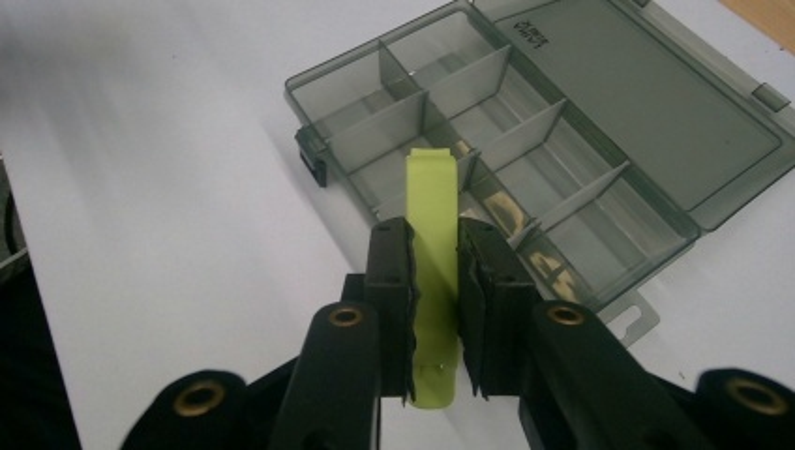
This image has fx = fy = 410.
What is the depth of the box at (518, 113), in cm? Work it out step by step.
Real size ≈ 24.1 cm
Opposite edges: (363, 45), (737, 210)
Size in pixels = √((737 − 363)² + (210 − 45)²) = 409 px
Distance = focal length × real size ÷ size in pixels = 410 × 24.1 ÷ 409 = 24.2 cm
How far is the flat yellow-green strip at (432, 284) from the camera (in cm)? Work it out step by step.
Real size ≈ 5.8 cm
Opposite edges: (432, 149), (432, 407)
Size in pixels = 407 − 149 = 258 px
Distance = focal length × real size ÷ size in pixels = 410 × 5.8 ÷ 258 = 9.2 cm
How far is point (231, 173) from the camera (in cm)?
25.9
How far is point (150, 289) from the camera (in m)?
0.23
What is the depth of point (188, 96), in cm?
28.3
